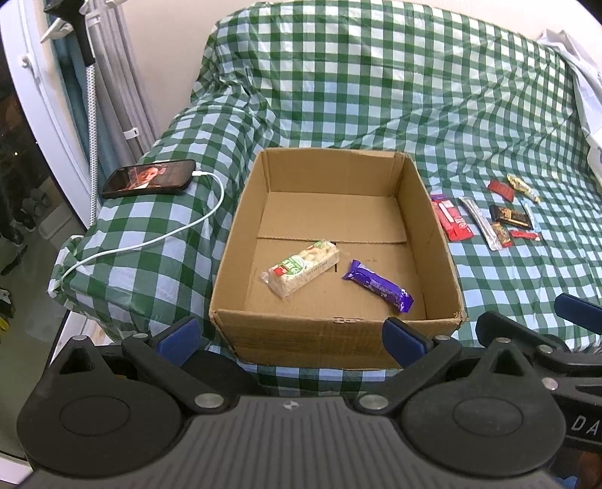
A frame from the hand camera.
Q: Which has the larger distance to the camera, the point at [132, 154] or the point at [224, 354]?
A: point at [132, 154]
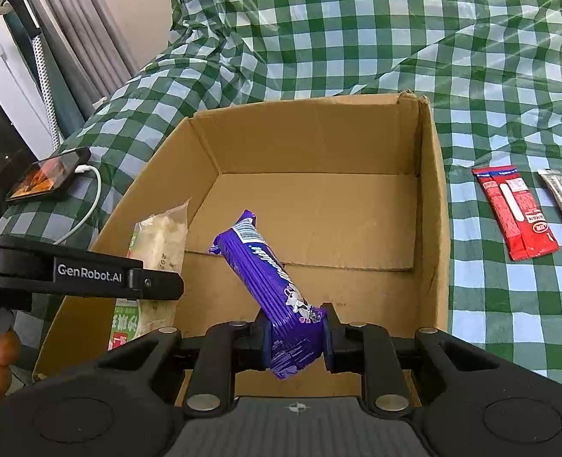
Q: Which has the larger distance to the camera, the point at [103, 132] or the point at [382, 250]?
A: point at [103, 132]
